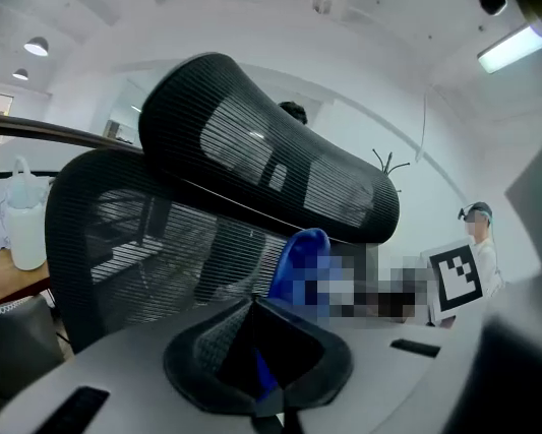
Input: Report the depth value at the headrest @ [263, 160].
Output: Somewhere near 0.165 m.
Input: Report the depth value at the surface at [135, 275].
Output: Somewhere near 0.115 m.
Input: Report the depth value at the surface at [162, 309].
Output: Somewhere near 0.132 m.
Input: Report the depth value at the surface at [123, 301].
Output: Somewhere near 0.105 m.
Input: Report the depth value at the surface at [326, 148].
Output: Somewhere near 0.228 m.
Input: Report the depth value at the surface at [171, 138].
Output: Somewhere near 0.098 m.
